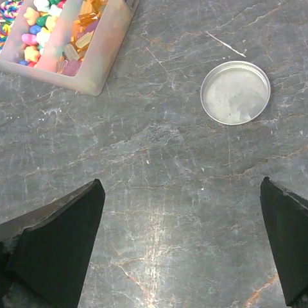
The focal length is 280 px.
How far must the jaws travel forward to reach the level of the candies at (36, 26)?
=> 32.7 centimetres.
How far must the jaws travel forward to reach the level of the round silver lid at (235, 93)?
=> 19.9 centimetres.
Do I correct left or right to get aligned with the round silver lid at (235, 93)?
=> Right.
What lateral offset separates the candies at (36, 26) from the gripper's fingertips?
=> Left: 22.0 centimetres.
